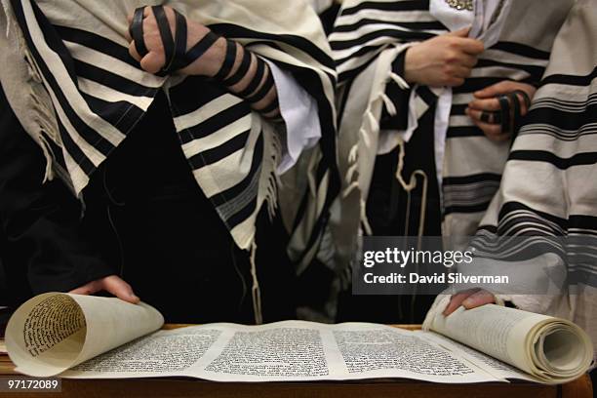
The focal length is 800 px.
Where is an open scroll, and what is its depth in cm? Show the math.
Position in the image: (289, 347)
Opposite edges: (6, 338), (591, 352)
Span in the image = √((591 - 6)² + (352 - 338)²) = 585 px
True span ≈ 66.0 cm
Distance from the camera = focal length · true span / span in the image = 800 · 66.0 / 585 = 90.3 cm
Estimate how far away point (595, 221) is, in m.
1.042
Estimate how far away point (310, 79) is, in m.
1.153
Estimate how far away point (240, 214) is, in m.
1.120
